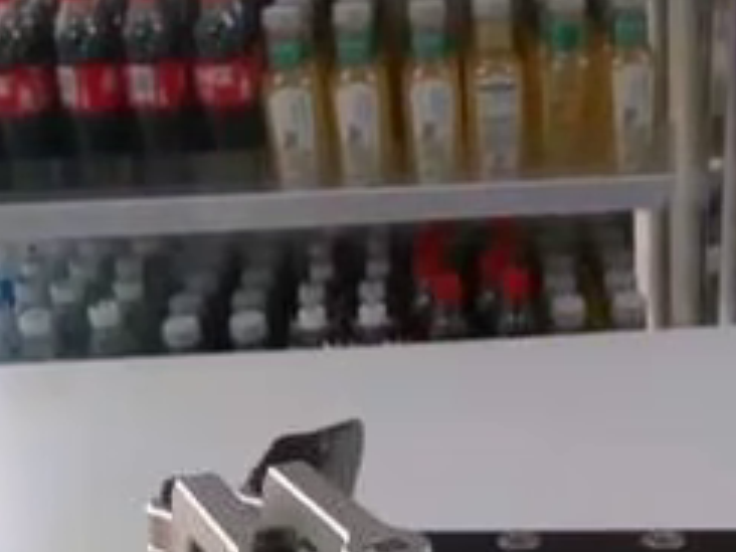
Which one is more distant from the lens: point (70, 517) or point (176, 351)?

point (176, 351)

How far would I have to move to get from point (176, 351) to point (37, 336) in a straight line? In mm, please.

approx. 148 mm

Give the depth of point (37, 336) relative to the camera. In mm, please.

approx. 1160 mm

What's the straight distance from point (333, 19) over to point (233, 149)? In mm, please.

approx. 176 mm

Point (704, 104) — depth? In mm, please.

approx. 950 mm

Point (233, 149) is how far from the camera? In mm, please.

approx. 1089 mm

